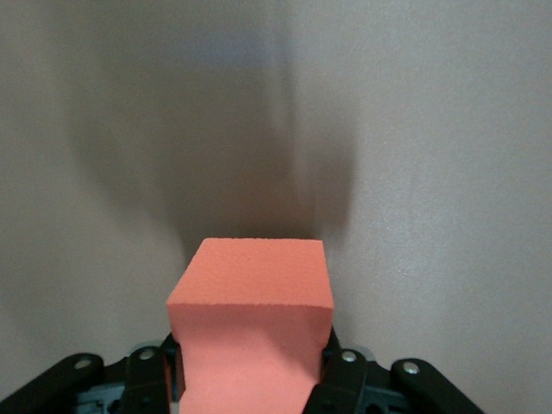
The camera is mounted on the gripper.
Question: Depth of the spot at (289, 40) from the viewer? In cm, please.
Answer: Roughly 14.9cm from the viewpoint.

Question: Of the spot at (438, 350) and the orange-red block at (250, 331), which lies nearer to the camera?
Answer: The orange-red block at (250, 331) is nearer the lens.

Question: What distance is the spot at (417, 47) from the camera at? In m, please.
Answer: Roughly 0.145m.

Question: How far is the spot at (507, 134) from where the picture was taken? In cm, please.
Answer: Depth: 15.2cm.

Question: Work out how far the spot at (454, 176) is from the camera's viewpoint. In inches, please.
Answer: Roughly 6.3in from the viewpoint.

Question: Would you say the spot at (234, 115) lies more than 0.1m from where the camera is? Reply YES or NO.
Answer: YES

